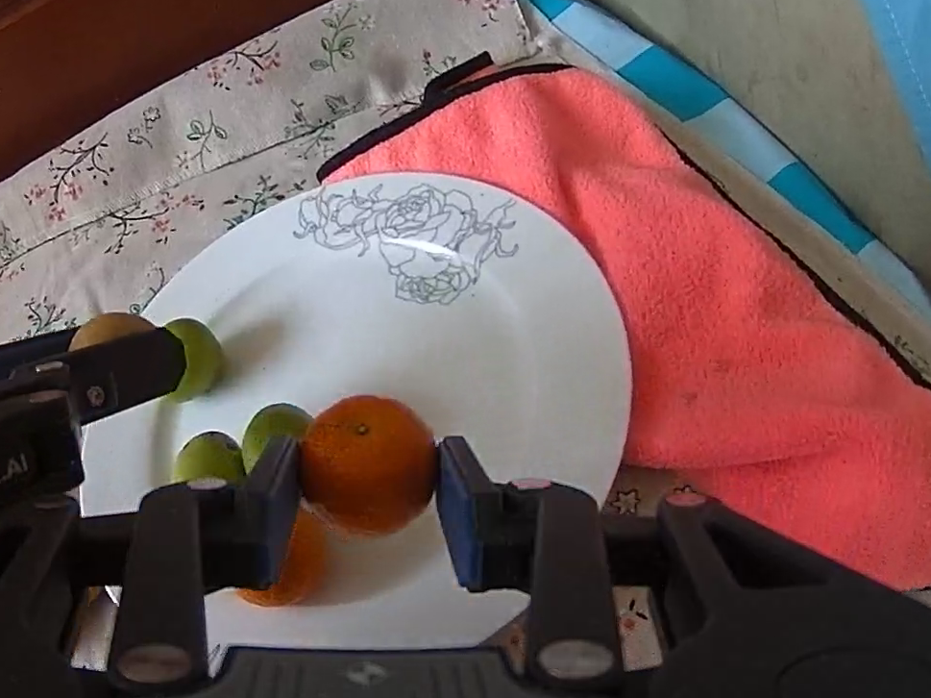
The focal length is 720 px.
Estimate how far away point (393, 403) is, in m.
0.139
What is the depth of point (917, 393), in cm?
15.6
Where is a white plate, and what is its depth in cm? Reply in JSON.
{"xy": [440, 294], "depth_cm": 26.1}
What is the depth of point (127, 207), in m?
0.386
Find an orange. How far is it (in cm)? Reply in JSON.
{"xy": [365, 455], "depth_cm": 13.0}
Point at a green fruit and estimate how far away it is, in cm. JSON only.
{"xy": [210, 455], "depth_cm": 22.4}
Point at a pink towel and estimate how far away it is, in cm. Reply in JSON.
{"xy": [766, 399], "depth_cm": 17.9}
